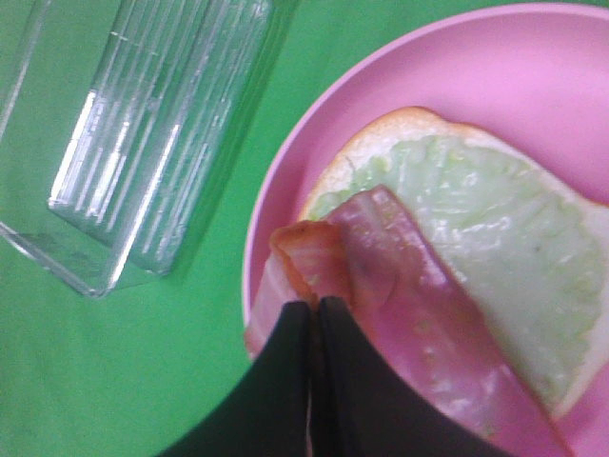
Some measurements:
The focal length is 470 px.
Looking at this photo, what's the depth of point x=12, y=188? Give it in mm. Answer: 340 millimetres
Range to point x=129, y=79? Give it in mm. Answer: 305 millimetres
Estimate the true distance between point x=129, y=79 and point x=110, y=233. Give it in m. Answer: 0.098 metres
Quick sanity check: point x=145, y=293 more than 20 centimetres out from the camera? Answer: Yes
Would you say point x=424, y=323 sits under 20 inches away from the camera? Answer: Yes
